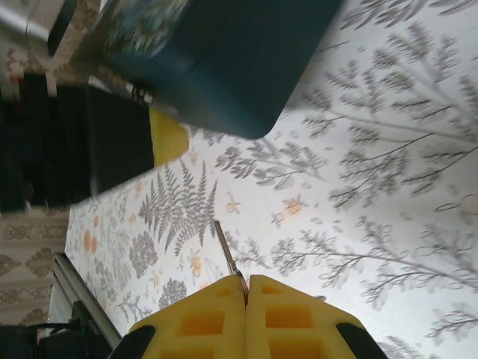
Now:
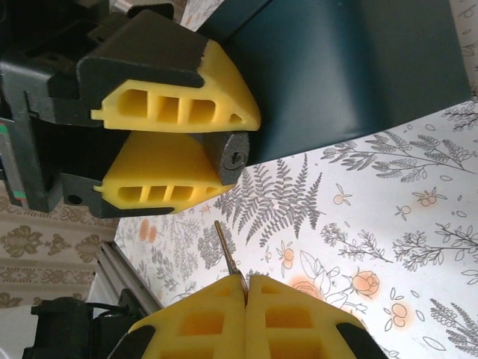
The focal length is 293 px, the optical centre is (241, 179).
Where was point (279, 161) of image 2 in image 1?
[184, 169]
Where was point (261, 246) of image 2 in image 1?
[176, 255]
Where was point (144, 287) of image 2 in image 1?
[93, 298]
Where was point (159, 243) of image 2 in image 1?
[100, 253]
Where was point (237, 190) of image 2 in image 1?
[155, 199]
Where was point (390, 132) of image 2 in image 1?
[266, 139]
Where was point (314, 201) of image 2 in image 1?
[212, 210]
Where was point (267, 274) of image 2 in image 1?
[182, 282]
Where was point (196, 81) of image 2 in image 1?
moved
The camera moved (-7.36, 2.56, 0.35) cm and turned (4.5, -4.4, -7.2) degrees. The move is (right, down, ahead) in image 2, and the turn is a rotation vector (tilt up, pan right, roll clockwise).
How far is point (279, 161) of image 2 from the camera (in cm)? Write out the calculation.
In image 1: (184, 169)
Lens distortion: small
Without the rotation = (184, 169) rotated by (-4.5, 4.4, 7.2) degrees = (207, 186)
Parallax in x = 207 - 279 = -72 px
Pixels from centre = 207 - 241 = -34 px
Depth = (focal length × move right - pixels from centre × move ahead) / parallax = (293 × (-7.36) - (-34) × 0.35) / (-72) = (-2156.48 - (-11.9)) / (-72) = -2144.58 / (-72) = 29.8 cm
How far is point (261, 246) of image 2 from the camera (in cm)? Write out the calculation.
In image 1: (176, 255)
Lens distortion: small
Without the rotation = (176, 255) rotated by (-4.5, 4.4, 7.2) degrees = (188, 271)
Parallax in x = 188 - 261 = -73 px
Pixels from centre = 188 - 241 = -53 px
Depth = (focal length × move right - pixels from centre × move ahead) / parallax = (293 × (-7.36) - (-53) × 0.35) / (-73) = (-2156.48 - (-18.55)) / (-73) = -2137.93 / (-73) = 29.3 cm
